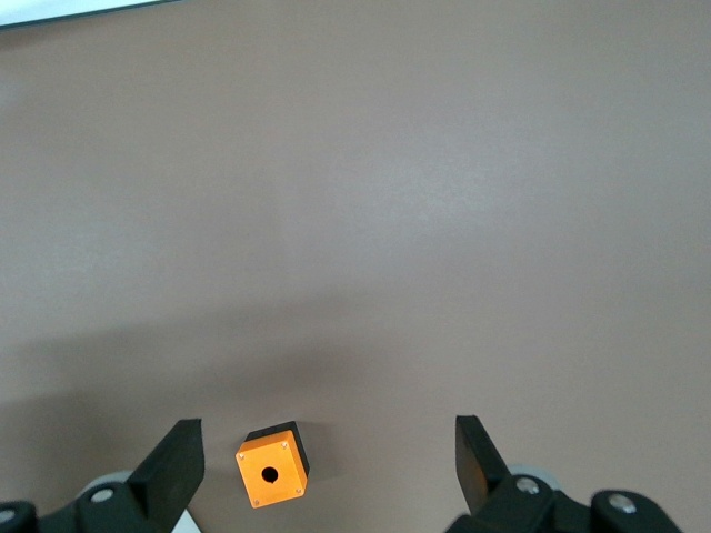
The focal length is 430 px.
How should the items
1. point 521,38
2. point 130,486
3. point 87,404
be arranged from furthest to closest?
point 87,404
point 521,38
point 130,486

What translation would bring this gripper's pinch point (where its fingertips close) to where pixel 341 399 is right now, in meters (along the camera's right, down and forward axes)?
(-0.013, 0.125, 0.441)

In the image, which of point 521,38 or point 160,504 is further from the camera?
point 521,38

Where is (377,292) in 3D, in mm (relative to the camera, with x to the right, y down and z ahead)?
(26, 33, 593)

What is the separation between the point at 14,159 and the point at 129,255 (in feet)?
0.669

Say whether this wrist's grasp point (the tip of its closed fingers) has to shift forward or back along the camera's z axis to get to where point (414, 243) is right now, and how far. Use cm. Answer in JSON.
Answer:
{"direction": "forward", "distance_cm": 42.3}

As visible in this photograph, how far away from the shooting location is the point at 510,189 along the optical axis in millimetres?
579

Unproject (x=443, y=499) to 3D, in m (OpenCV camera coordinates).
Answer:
(0.123, 0.332, 0.614)

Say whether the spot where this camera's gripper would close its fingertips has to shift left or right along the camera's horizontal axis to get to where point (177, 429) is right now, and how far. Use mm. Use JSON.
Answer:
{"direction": "left", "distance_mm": 51}

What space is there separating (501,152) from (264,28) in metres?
0.357

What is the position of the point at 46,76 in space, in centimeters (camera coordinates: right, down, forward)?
(-42.3, -26.1, 57.7)

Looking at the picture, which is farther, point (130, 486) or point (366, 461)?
point (366, 461)

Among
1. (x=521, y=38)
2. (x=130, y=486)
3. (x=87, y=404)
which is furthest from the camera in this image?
(x=87, y=404)

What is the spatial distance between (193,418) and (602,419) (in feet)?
1.899

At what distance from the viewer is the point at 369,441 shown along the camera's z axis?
0.609m

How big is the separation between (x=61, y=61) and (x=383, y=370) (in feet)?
1.994

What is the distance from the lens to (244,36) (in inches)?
22.41

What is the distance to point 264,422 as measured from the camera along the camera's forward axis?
1.999 ft

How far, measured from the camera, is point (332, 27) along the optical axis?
566 mm

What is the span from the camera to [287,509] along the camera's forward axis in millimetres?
619

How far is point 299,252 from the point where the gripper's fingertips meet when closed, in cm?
44.0

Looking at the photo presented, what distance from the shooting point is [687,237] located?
0.578m

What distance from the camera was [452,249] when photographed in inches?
23.09

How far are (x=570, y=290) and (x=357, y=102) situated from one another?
1.269 ft

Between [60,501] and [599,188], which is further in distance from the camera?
[60,501]

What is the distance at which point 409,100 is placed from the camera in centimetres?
57.2

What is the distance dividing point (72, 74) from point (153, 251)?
0.856 feet
